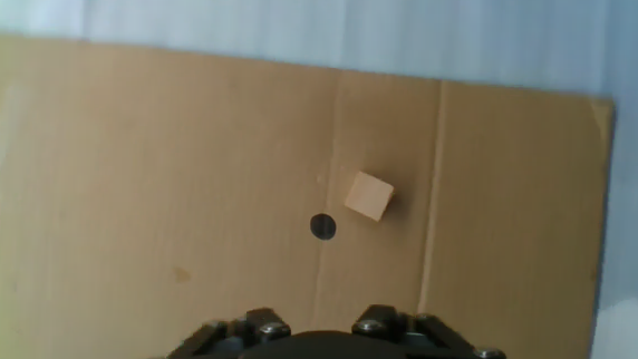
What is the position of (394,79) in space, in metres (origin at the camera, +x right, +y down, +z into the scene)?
(0.063, -0.084, 0.421)

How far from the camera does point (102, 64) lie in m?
0.417

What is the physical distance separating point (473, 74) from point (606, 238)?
178 mm

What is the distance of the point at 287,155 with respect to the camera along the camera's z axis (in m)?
0.417

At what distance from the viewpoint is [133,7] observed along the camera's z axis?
0.421 metres

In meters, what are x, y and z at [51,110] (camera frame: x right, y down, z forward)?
(-0.217, -0.056, 0.416)

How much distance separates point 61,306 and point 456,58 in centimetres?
38.4

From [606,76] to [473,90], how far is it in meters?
0.116

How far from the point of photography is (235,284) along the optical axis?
41.6cm

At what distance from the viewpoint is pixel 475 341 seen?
41.7cm

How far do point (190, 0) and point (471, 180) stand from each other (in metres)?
0.278

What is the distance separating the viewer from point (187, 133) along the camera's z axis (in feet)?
1.367

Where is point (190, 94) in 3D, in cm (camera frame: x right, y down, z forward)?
(-10.6, -7.0, 41.7)

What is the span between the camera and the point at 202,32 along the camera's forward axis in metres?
0.422

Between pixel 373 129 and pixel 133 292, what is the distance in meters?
0.237

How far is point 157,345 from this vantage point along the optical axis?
41.5 cm

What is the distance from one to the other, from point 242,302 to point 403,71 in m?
0.234

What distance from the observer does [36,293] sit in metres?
0.415
